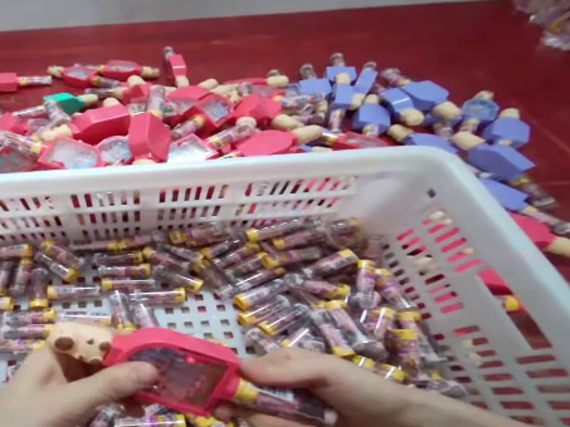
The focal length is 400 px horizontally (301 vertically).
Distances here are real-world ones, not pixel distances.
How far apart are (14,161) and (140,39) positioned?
0.639m

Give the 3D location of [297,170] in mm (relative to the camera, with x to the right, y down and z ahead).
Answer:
(8, -59, 460)

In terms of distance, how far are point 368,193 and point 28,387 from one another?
459 millimetres

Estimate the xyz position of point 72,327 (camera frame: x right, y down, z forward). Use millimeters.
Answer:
(-120, 91, 207)

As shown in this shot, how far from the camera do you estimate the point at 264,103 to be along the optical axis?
0.639m

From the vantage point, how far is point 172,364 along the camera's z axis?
0.770 ft

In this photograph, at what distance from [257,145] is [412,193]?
0.190 metres

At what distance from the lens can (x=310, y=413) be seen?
10.20 inches

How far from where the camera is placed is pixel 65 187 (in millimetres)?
372

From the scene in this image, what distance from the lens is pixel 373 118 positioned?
0.817m

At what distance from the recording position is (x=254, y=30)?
99.6 centimetres

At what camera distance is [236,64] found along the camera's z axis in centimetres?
88.9

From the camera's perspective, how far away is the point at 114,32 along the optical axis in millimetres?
906

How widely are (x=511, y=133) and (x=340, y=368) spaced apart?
2.345 ft

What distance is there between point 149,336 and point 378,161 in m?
0.351

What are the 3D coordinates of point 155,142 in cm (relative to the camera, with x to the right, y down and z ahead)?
(-14.0, -10.9, 44.2)

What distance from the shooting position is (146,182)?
1.325ft

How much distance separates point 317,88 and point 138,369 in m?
0.782
